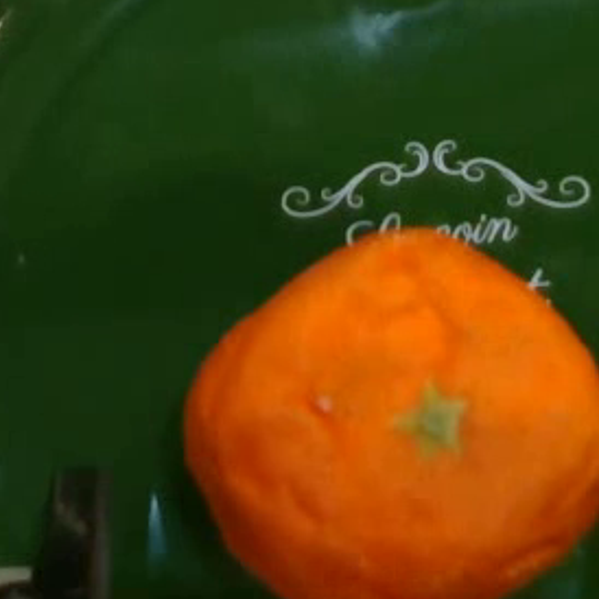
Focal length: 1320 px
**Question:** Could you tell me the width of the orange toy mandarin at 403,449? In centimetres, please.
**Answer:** 6.0 cm or so.

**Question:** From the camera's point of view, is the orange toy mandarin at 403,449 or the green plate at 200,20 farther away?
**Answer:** I'd go with the green plate.

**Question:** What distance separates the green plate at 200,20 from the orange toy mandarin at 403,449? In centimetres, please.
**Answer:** That's roughly 10.0 cm.

